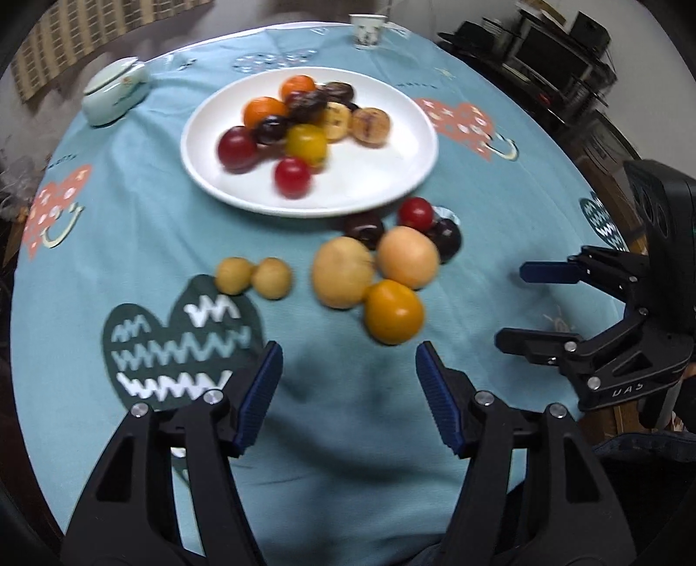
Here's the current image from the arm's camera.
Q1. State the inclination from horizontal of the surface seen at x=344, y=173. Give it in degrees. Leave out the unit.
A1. 1

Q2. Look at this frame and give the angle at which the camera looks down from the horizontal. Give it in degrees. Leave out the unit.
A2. 66

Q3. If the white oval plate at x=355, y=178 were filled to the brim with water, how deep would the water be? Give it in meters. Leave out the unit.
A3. 0.028

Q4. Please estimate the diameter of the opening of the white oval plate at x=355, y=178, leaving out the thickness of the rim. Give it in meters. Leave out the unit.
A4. 0.243

